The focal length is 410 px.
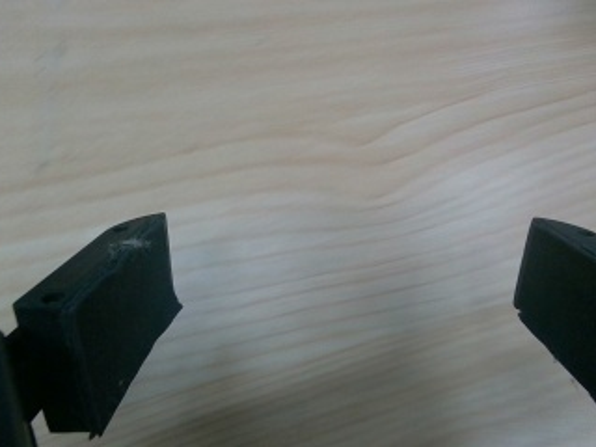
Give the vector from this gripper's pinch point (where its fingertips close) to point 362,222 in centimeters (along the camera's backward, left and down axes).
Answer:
(-3.2, -1.1, -0.8)

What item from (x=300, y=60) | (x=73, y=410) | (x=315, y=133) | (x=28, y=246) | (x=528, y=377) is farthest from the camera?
(x=300, y=60)

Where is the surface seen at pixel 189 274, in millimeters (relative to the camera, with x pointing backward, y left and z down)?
(-137, 36, 17)

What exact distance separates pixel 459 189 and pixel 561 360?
0.085m

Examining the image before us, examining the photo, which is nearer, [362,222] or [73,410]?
[73,410]

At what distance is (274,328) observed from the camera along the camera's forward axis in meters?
0.128

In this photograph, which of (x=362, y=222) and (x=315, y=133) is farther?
(x=315, y=133)

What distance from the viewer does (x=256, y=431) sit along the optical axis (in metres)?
0.113

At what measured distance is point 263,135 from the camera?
166mm

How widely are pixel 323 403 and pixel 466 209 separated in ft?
0.280

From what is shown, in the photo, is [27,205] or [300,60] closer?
[27,205]

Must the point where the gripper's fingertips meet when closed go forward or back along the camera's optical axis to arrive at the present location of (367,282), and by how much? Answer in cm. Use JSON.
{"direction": "forward", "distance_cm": 2.1}

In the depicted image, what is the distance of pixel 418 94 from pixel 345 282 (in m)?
0.095

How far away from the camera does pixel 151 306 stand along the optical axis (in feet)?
0.269

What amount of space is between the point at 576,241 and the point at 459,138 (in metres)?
0.098

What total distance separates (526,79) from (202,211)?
154 mm

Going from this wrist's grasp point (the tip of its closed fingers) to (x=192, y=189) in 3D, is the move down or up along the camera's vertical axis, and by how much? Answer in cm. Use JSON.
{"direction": "up", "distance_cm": 2.1}

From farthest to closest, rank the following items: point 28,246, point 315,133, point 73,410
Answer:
point 315,133
point 28,246
point 73,410

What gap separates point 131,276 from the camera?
0.075 meters

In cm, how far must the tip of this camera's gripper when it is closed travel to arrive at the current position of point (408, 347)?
3.9

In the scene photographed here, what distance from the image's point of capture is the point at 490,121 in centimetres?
16.8

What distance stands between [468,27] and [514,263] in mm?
127

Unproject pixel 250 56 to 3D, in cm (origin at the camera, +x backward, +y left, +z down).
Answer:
(-18.8, 2.2, -7.7)

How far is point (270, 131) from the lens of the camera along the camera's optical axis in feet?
0.547

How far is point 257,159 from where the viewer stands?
160 mm

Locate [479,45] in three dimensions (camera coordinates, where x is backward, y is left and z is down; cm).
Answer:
(-19.1, -8.7, -8.5)

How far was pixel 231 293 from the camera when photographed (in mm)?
133
